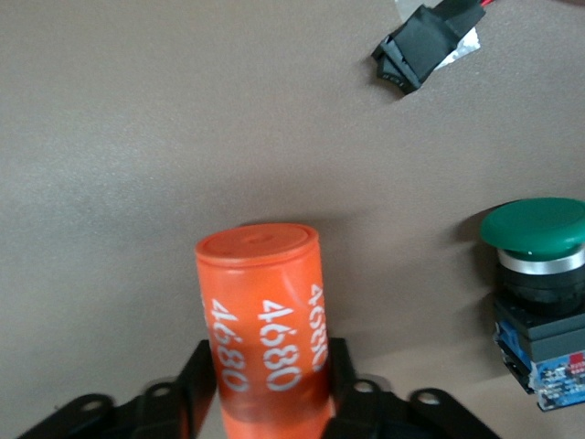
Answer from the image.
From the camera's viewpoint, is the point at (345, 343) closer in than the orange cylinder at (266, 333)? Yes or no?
no
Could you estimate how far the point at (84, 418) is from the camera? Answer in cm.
10.0 cm
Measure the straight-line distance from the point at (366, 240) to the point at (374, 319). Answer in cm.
3.8 cm
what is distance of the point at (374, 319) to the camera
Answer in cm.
16.2 cm
